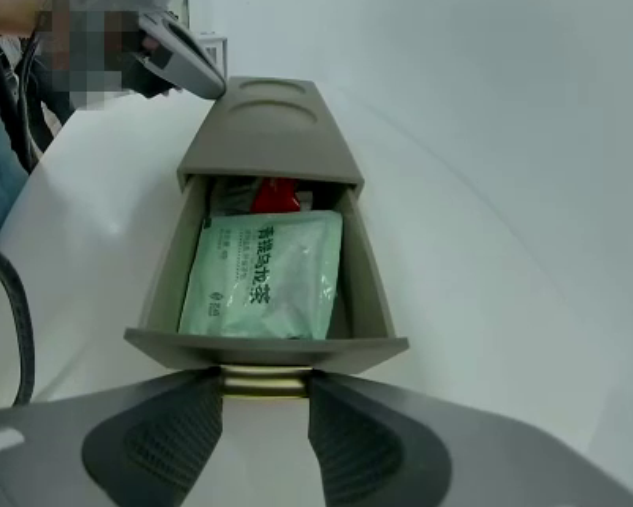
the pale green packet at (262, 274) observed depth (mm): 135
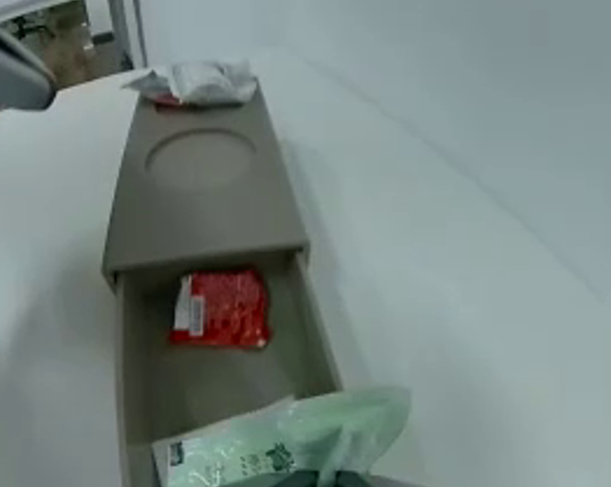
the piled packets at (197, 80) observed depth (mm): 295
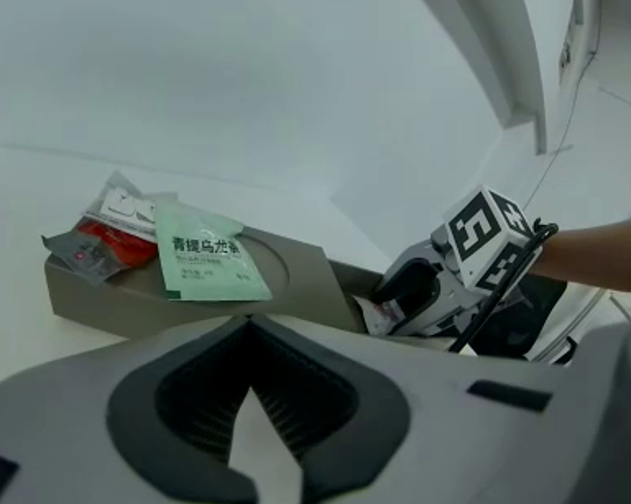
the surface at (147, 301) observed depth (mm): 138
